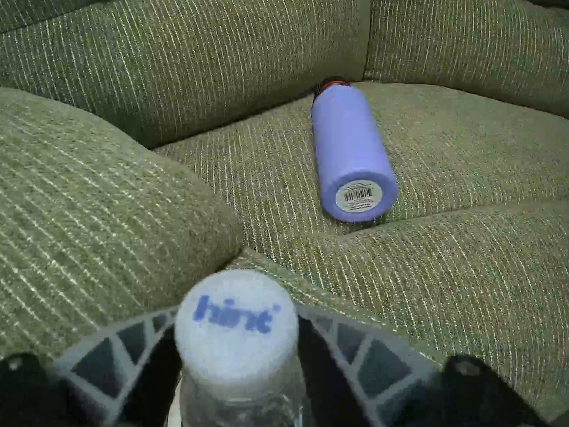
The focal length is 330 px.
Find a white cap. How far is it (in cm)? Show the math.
Pixel: (235, 335)
Endpoints: (203, 385), (268, 276)
Size in pixels = √((268 - 203)² + (385 - 276)²) = 127 px
True size ≈ 3.8 cm
Depth = focal length · true size / size in pixels = 330 · 3.8 / 127 = 9.9 cm
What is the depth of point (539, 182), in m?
0.380
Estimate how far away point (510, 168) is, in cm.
39.4
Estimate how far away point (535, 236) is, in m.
0.315
